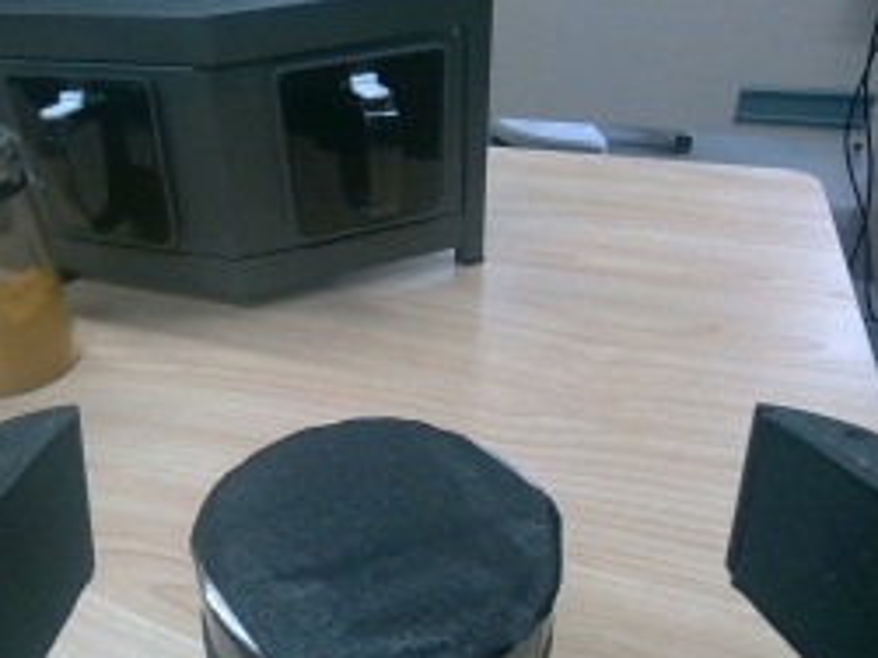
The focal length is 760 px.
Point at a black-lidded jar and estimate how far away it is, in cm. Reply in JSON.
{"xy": [379, 614], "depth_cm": 11.7}
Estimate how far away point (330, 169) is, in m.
0.425
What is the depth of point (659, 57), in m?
1.539
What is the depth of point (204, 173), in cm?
40.8
